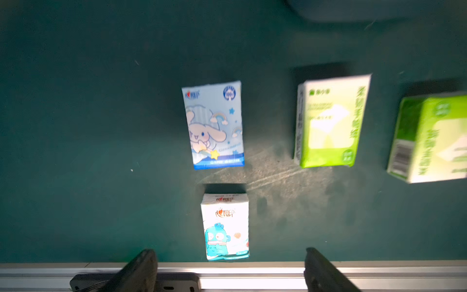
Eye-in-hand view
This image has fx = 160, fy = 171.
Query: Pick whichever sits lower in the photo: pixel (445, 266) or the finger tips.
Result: pixel (445, 266)
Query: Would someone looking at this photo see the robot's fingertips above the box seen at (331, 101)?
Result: no
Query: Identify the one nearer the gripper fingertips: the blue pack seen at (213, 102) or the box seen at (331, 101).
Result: blue pack
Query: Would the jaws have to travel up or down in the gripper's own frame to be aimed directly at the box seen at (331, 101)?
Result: up
